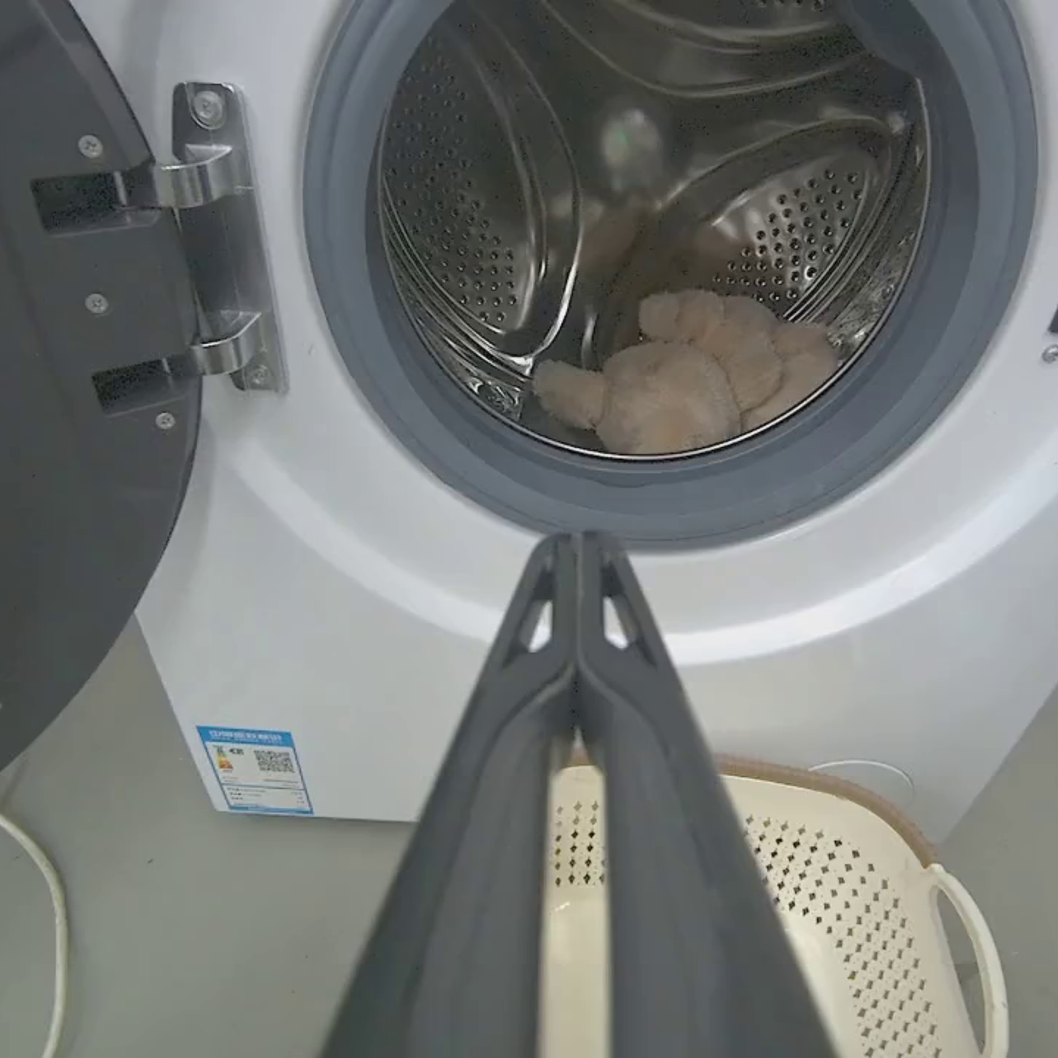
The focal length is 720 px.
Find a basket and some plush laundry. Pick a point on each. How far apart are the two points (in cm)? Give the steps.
Basket: at (842, 883), depth ≈ 52.9 cm
Plush laundry: at (682, 385), depth ≈ 62.3 cm
Gap in the image plane ≈ 40.3 cm
Depth gap = 62.3 − 52.9 = 9.4 cm
Distance = √(gap in the image plane² + depth gap²) = √(40.3² + 9.4²) = 41.4 cm
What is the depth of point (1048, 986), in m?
0.54
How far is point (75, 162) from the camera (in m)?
0.25
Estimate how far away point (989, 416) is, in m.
0.39
